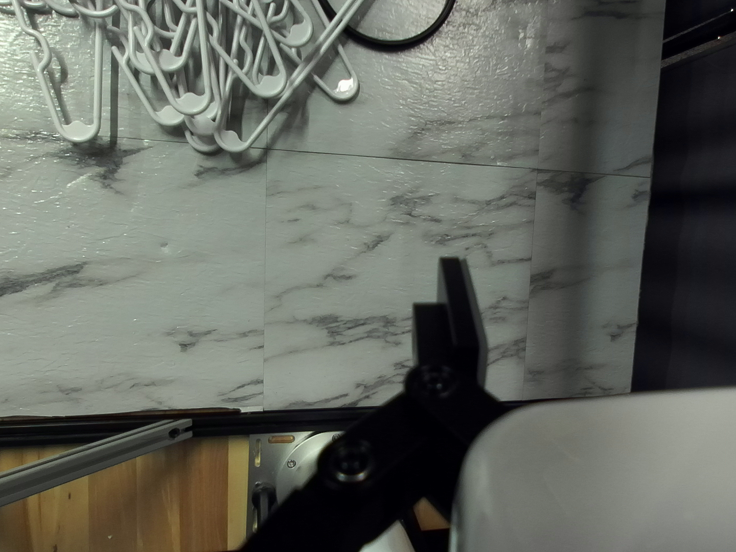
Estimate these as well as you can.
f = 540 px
pixel (668, 299)/pixel (682, 438) closer to camera: pixel (682, 438)
3D distance between pixel (235, 64) and pixel (403, 183): 0.210 meters
distance camera to pixel (268, 52): 0.554 meters
viewer distance to pixel (235, 64): 0.547 meters
pixel (697, 498) distance from lens: 0.061 meters
nearer the camera, pixel (690, 406) or pixel (403, 183): pixel (690, 406)
